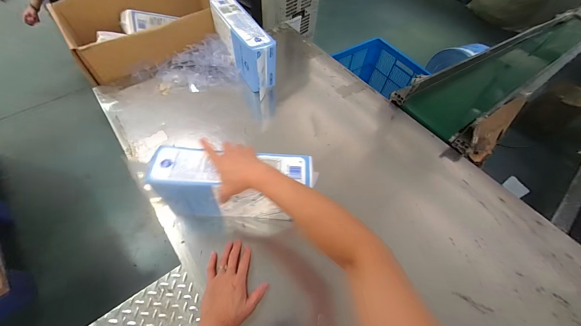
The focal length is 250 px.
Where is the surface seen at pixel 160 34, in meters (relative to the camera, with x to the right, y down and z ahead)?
(-0.442, -0.436, 0.835)

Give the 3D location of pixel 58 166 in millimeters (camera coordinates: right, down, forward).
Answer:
(-1330, 19, 1407)

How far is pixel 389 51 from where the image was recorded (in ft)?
4.724

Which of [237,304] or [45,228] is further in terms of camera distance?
[45,228]

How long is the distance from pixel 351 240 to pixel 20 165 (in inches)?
75.29

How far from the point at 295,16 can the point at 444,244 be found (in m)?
1.168

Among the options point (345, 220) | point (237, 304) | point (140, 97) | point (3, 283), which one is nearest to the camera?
point (345, 220)

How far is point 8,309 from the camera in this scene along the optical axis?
3.824ft

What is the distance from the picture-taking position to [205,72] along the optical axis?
2.749ft

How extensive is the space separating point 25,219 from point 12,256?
7.15 inches

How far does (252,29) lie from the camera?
749 millimetres

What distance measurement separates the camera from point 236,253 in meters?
0.537

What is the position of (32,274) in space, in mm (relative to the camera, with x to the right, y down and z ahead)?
(-1311, 565, 1245)

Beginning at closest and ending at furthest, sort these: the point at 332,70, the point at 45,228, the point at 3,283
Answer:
the point at 332,70 < the point at 3,283 < the point at 45,228

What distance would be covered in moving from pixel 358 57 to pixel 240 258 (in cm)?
150.1

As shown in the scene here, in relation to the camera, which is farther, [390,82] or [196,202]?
[390,82]

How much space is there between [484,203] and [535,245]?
15.2 cm

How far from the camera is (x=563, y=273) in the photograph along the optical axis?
62.4 cm

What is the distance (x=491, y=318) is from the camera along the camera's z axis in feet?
1.836

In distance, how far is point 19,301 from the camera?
1.193m

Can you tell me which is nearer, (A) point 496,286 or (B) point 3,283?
(A) point 496,286

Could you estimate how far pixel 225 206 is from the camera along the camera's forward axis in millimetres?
549

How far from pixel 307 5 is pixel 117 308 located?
1468 millimetres
